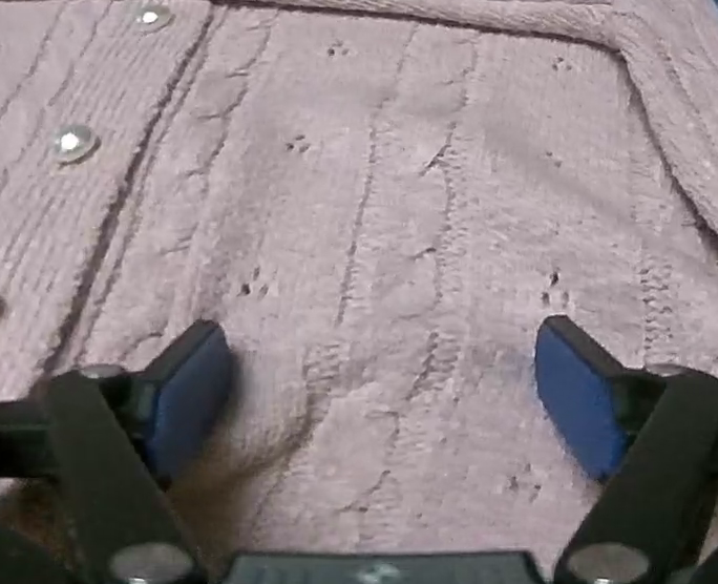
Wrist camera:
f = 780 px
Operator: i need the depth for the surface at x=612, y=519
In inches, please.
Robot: 2.7 inches.
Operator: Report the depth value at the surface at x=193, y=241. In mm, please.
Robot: 184 millimetres.
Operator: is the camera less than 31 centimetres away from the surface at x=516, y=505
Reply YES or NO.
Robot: YES.
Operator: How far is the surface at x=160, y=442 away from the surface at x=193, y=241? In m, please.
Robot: 0.090 metres.
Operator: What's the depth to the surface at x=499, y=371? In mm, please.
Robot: 156 millimetres.
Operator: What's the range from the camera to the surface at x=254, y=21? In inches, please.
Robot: 9.9 inches.
